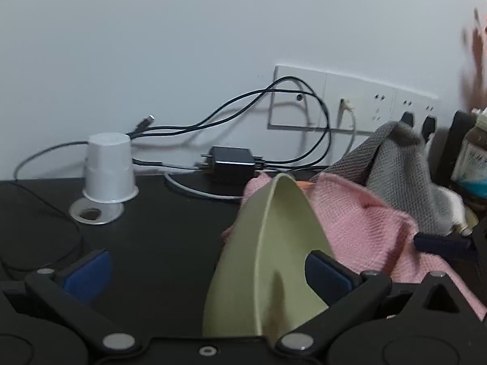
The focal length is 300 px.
Someone directly in front of the camera, looking back at it, wants to face the grey cloth at column 389, row 162. Should they turn left or right?
left
Reading the photo left to right like a line of English text, do you come to the white cup before or after the photo's centre?
before
